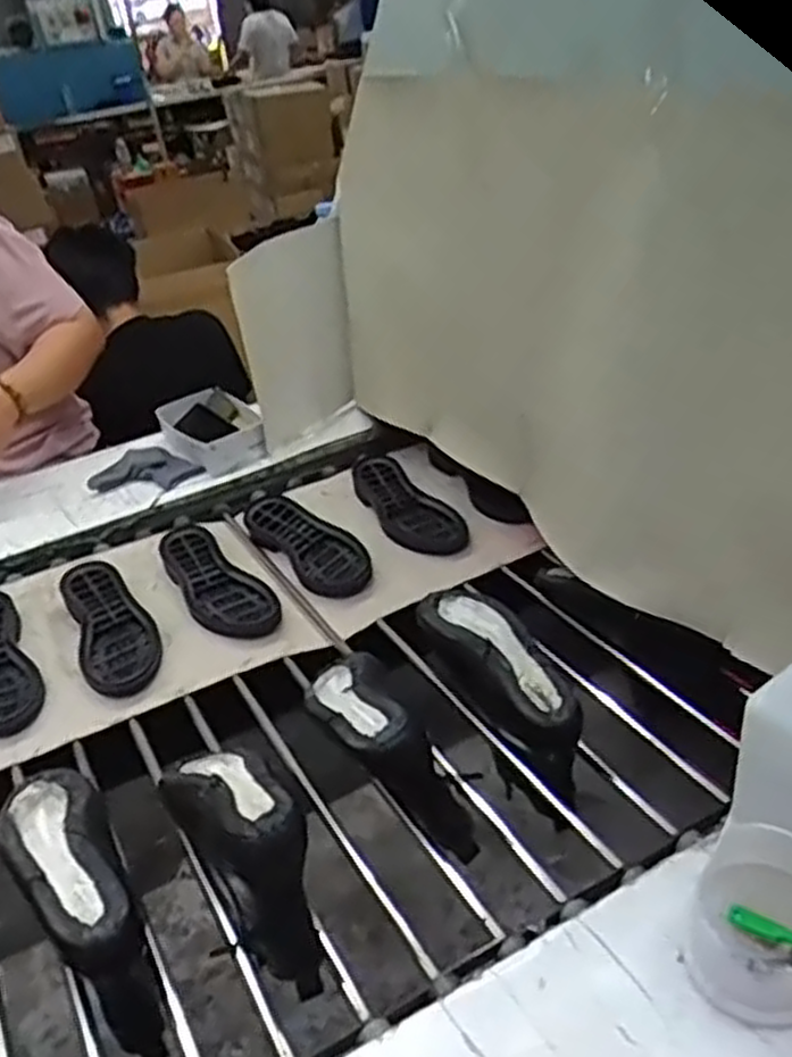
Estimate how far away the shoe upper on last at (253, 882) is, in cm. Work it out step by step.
Opposite edges: (188, 759), (321, 992)
Physical size ≈ 21.5 cm
Size in pixels = sqrt((321 - 188)^2 + (992 - 759)^2) = 268 px
Focal length ≈ 880 px
Distance from the camera = focal length * physical size / size in pixels = 880 * 21.5 / 268 = 70.6 cm
